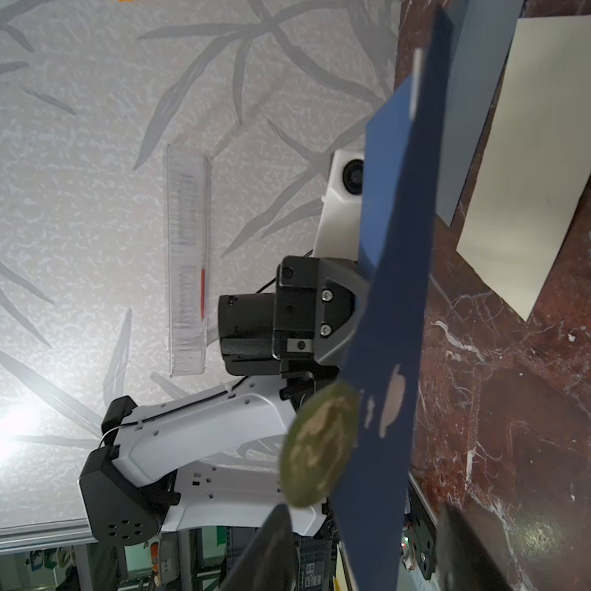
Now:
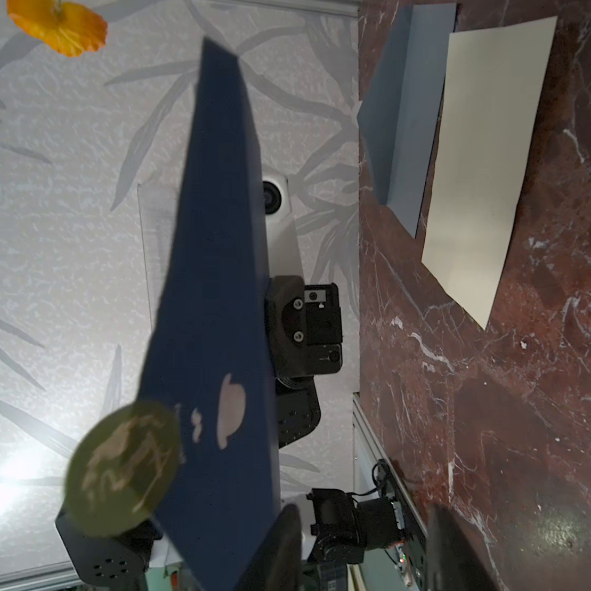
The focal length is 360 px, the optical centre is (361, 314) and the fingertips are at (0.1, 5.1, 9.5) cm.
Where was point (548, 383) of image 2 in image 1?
out of view
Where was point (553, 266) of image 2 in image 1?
out of view
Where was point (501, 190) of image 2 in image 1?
[562, 181]
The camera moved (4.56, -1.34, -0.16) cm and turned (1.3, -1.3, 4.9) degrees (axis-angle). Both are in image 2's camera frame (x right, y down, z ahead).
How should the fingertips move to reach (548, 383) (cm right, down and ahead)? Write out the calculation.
Same point in image 1: out of view, so can't triangulate
Depth ≈ 25.5 cm
Right of the camera ≈ 13.3 cm
Down from the camera ≈ 4.6 cm
From the fingertips = (right, down, depth) - fingertips = (13.3, 4.6, 25.5) - (0.1, 5.1, 9.5) = (13.2, -0.5, 16.0) cm
Between the fingers? no
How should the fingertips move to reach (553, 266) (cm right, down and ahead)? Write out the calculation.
Same point in image 1: out of view, so can't triangulate
Depth ≈ 24.4 cm
Right of the camera ≈ 13.1 cm
Down from the camera ≈ -3.0 cm
From the fingertips = (right, down, depth) - fingertips = (13.1, -3.0, 24.4) - (0.1, 5.1, 9.5) = (13.0, -8.1, 14.9) cm
Between the fingers? no
